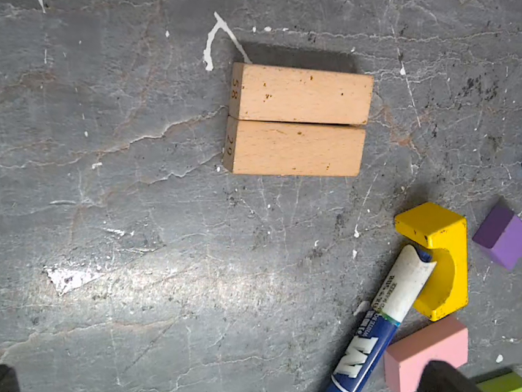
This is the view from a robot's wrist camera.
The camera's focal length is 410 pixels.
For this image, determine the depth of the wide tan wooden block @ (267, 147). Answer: 20.2 centimeters.
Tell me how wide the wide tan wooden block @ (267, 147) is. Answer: 2.5 centimeters.
